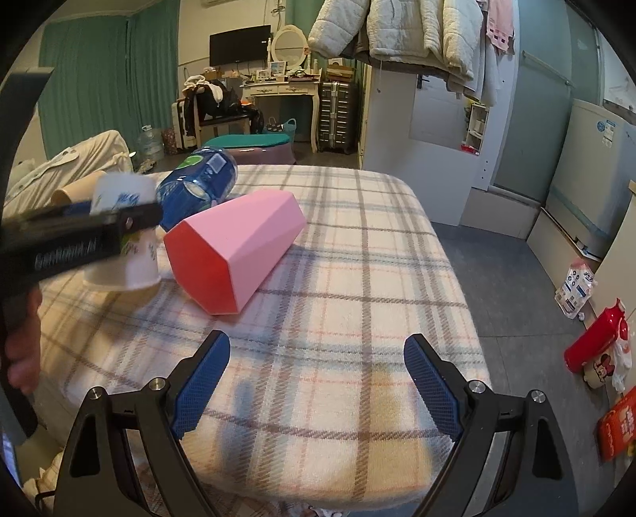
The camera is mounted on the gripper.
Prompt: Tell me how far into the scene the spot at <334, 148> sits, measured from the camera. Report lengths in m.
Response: Close to 2.153 m.

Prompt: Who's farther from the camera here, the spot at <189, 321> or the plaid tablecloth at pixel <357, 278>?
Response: The plaid tablecloth at pixel <357, 278> is the more distant one.

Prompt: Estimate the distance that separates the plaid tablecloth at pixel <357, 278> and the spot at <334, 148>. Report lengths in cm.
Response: It's about 228.1 cm.

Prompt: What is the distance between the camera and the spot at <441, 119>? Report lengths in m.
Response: I'd estimate 2.281 m.

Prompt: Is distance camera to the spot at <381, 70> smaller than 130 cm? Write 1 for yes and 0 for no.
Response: 1

